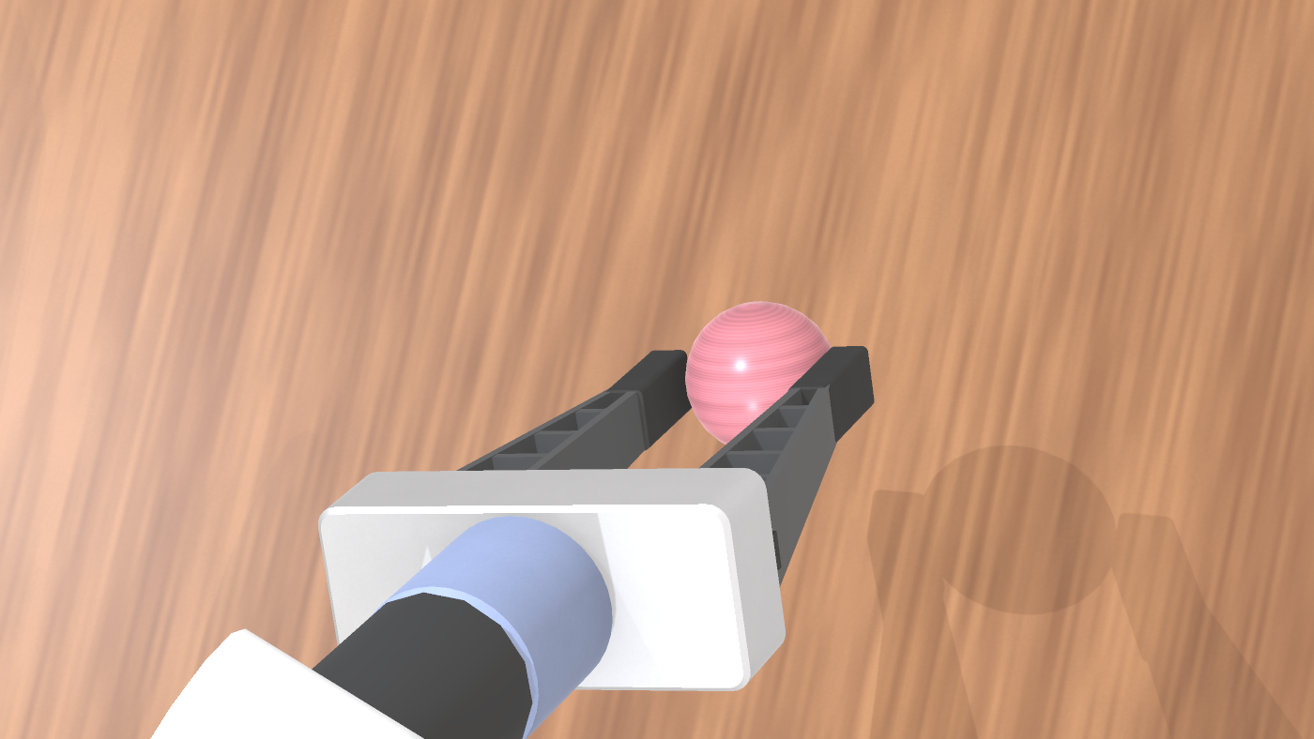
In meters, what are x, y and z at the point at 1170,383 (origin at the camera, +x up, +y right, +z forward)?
(-0.004, 0.140, 1.182)

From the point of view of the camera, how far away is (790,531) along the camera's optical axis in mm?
969

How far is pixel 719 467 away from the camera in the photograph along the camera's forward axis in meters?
0.979

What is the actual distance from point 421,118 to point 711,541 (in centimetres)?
31.2

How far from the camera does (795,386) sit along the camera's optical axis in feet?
3.381

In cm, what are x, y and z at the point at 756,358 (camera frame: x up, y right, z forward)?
(0.3, 2.4, 105.0)

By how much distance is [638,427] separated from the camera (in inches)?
41.18

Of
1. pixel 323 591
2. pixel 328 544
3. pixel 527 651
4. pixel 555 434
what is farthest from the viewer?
pixel 323 591

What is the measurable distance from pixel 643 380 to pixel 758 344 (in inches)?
1.15

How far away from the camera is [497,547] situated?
90.9 cm

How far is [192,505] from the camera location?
1.179 m

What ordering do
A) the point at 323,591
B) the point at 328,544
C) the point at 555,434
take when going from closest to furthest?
the point at 328,544, the point at 555,434, the point at 323,591

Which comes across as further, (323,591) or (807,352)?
(323,591)

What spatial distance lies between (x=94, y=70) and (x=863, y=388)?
0.880ft

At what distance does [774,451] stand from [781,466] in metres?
0.014

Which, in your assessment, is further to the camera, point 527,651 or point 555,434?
point 555,434

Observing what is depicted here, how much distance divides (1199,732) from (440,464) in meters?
0.216

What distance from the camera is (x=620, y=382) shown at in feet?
3.457

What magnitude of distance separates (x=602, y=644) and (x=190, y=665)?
275 mm

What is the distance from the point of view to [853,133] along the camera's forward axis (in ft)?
3.922

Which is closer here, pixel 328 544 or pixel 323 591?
pixel 328 544

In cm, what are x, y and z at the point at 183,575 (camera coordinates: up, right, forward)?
(-5.6, -12.8, 117.5)

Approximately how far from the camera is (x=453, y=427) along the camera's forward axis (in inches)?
46.52
